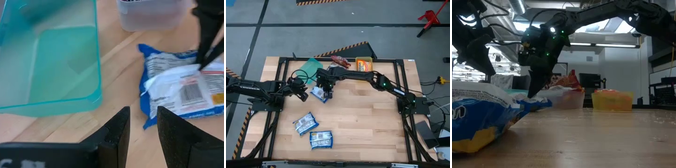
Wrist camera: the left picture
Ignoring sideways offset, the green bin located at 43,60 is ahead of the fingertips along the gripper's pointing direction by 6.0 inches.
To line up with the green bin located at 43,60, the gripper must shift left.
